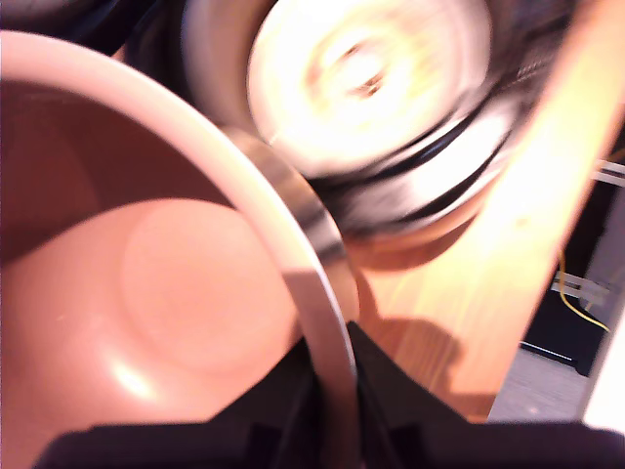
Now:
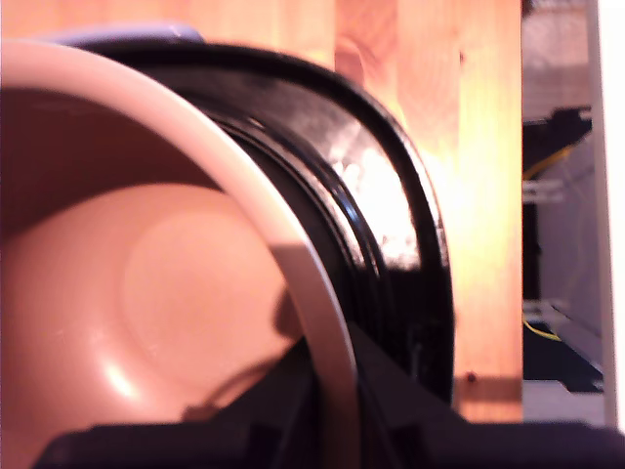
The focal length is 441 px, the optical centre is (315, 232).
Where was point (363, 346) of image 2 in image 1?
on the gripper
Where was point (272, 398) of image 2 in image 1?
on the gripper
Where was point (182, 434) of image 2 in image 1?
on the gripper
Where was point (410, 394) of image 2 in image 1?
on the gripper
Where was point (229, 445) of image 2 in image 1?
on the gripper
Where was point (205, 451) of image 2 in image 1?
on the gripper
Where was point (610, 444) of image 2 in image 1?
on the gripper
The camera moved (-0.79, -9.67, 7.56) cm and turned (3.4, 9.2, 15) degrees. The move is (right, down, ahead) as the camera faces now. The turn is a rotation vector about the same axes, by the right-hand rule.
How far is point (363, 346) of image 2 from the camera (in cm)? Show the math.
In image 1: it moves with the camera, so can't triangulate
Estimated depth ≈ 11.2 cm
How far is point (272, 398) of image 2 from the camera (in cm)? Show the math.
In image 1: it moves with the camera, so can't triangulate
Estimated depth ≈ 8.8 cm
